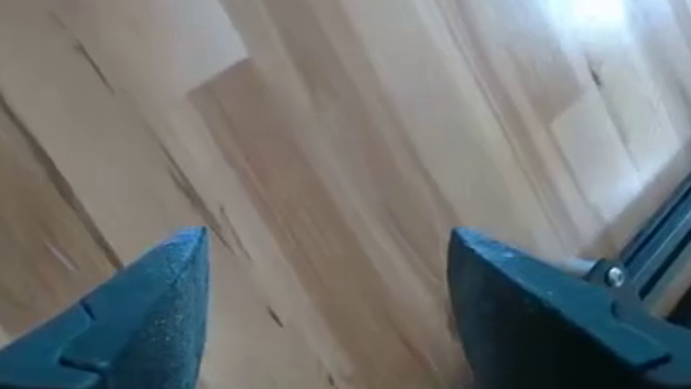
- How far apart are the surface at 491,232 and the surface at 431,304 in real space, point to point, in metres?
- Roughly 0.050m in a straight line.
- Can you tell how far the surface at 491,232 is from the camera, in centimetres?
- I'd estimate 30.8cm.
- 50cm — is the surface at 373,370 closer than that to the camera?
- Yes
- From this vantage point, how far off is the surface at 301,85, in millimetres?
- 251mm, roughly.
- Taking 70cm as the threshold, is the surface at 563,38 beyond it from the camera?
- No
